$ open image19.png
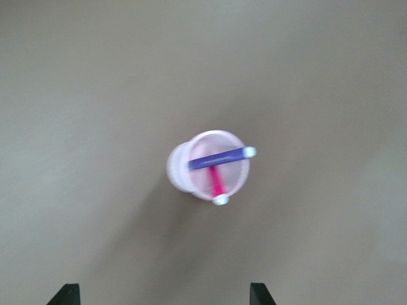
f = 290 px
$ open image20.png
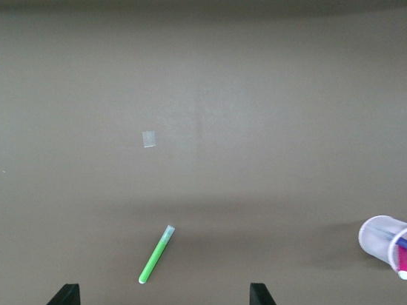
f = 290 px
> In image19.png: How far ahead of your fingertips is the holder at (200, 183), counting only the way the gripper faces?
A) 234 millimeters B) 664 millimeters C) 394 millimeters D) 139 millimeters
A
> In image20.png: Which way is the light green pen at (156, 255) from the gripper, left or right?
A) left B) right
A
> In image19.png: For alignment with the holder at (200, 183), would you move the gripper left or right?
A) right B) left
A
